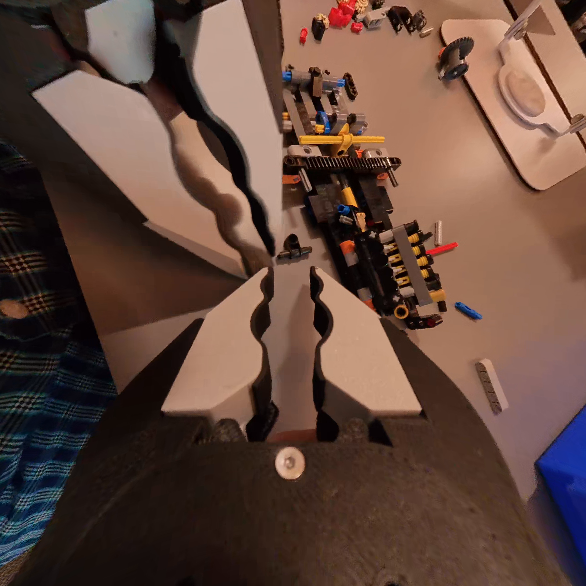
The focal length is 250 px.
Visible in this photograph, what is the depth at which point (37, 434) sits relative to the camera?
168mm

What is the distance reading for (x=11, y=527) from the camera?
0.560ft

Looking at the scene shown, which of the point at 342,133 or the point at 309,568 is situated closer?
the point at 309,568

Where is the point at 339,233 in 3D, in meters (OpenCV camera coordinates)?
(0.032, -0.041, 0.168)

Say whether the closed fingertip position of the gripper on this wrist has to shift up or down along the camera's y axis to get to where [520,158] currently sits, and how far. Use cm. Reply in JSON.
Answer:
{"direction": "up", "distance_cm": 13.5}

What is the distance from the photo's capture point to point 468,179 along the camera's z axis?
0.243m

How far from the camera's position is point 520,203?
26.3 cm

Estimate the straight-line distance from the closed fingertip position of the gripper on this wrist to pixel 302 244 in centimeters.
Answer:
2.5

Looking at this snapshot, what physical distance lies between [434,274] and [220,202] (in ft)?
0.478

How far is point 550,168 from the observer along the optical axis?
0.291 metres

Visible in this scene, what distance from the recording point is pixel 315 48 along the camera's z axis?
0.212m

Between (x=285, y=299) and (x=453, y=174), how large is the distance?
0.703ft

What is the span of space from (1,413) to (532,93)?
1.820 feet

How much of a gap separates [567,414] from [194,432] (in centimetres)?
31.7

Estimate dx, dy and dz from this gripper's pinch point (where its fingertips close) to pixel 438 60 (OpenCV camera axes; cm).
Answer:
(15.9, -24.0, 11.7)

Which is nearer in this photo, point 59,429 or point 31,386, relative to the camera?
point 31,386

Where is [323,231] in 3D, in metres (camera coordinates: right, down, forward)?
(0.022, -0.044, 0.176)

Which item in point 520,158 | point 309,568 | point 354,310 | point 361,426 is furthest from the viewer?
point 520,158

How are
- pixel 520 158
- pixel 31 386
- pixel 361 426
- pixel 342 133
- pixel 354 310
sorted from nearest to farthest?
pixel 361 426 < pixel 354 310 < pixel 31 386 < pixel 342 133 < pixel 520 158

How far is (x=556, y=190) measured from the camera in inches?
11.52

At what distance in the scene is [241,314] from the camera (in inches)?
3.74

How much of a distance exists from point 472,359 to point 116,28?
26.6 centimetres

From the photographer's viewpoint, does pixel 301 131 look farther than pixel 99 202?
Yes

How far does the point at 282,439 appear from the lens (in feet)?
0.452

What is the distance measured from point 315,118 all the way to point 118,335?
17.9cm

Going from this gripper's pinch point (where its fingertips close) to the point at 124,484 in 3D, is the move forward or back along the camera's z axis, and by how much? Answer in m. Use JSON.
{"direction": "back", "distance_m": 0.103}

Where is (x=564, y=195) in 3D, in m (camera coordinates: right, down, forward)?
(0.326, -0.117, 0.296)
